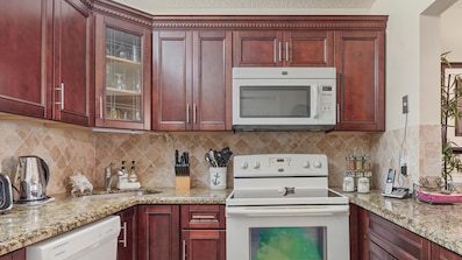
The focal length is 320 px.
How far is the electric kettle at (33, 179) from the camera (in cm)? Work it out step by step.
Endpoints: (31, 155), (31, 202)
Actual size ≈ 26.1 cm
Apparent size = 202 - 155 = 47 px
Distance from the camera = focal length · actual size / apparent size = 320 · 26.1 / 47 = 177.7 cm
